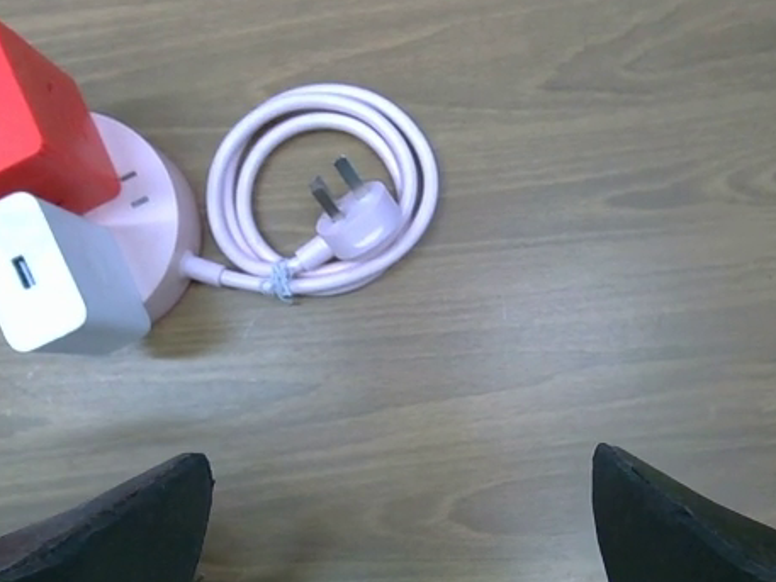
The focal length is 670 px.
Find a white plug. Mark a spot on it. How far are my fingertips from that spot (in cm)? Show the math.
Where the fingertips would meet: at (399, 466), depth: about 14.9 cm
White plug: at (51, 274), depth: about 23.8 cm
Forward = object depth - fingertip depth = 23.8 - 14.9 = 8.9 cm
Right of the fingertips: about -12.7 cm
Down from the fingertips: about -5.7 cm
Straight-line distance = sqrt(forward^2 + right^2 + down^2) = sqrt(8.9^2 + (-12.7)^2 + (-5.7)^2) = 16.5 cm
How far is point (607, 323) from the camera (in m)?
0.319
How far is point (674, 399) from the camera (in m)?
0.318
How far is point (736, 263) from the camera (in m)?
0.318
